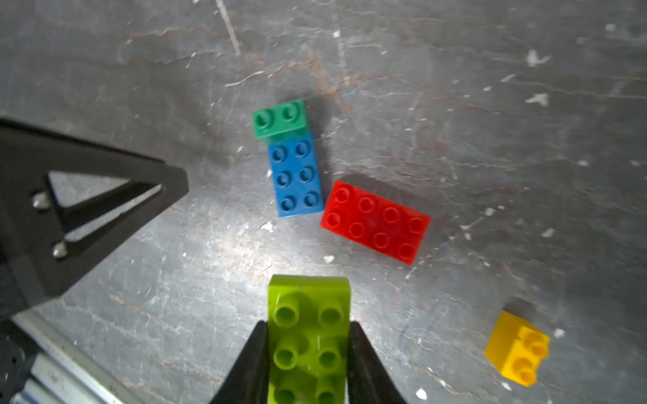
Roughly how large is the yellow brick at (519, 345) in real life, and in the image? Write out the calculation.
True span ≈ 3.3 cm
Endpoints: (505, 376), (529, 323)
Span in pixels = sqrt((529 - 505)^2 + (376 - 323)^2) = 58 px
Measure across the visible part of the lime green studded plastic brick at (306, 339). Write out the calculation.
True span ≈ 2.9 cm
Endpoints: (269, 339), (347, 339)
Span in pixels = 347 - 269 = 78 px
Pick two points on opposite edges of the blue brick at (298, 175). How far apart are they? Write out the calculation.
True span ≈ 3.0 cm
Endpoints: (273, 180), (318, 172)
Span in pixels = sqrt((318 - 273)^2 + (180 - 172)^2) = 46 px
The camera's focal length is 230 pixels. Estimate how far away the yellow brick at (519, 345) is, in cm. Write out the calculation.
Distance from the camera = focal length * true span / span in pixels = 230 * 3.3 / 58 = 13.1 cm
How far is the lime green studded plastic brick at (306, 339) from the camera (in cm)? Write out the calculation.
Distance from the camera = focal length * true span / span in pixels = 230 * 2.9 / 78 = 8.6 cm
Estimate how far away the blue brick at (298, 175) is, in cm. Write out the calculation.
Distance from the camera = focal length * true span / span in pixels = 230 * 3.0 / 46 = 15.0 cm
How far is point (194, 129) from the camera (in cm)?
18.0
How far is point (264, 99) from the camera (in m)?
0.170
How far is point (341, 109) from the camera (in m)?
0.161
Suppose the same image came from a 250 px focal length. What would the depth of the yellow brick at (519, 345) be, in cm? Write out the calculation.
Distance from the camera = focal length * true span / span in pixels = 250 * 3.3 / 58 = 14.2 cm
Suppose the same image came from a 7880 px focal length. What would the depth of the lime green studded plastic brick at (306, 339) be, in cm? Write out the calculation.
Distance from the camera = focal length * true span / span in pixels = 7880 * 2.9 / 78 = 293.0 cm
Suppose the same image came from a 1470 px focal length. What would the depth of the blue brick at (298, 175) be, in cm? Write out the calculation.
Distance from the camera = focal length * true span / span in pixels = 1470 * 3.0 / 46 = 95.9 cm
